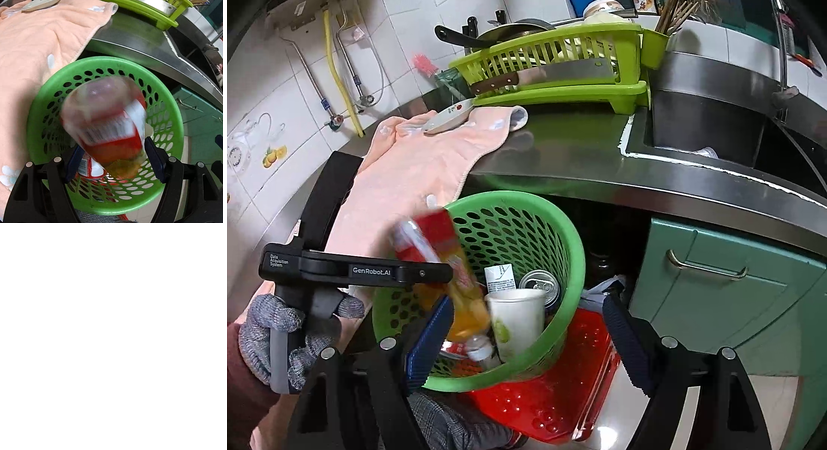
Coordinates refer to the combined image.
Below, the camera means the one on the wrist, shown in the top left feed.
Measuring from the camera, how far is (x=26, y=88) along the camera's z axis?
9.8 cm

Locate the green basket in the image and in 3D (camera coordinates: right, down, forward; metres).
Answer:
(175,110), at (0.130, -0.003, 0.191)

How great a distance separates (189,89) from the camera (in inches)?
10.23

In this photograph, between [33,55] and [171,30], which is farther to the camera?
[171,30]

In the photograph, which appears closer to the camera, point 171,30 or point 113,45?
point 113,45

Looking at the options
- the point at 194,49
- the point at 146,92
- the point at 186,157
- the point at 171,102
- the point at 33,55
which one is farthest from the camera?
the point at 186,157

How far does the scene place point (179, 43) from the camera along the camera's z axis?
1.623ft

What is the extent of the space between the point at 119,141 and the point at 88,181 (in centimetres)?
16.0

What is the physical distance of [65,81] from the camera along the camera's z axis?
0.163 m

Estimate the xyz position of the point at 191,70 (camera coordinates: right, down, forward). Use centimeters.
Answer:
(22.7, -11.9, 22.5)

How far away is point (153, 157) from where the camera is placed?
0.087m

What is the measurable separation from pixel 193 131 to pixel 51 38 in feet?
3.493

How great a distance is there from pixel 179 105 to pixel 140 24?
0.321m

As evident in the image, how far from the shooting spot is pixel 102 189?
16.4 centimetres

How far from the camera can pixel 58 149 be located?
18.0cm

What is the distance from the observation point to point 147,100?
0.241 metres

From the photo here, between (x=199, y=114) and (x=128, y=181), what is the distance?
48.2cm

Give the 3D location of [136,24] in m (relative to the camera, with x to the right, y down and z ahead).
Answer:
(0.069, -0.256, 0.227)
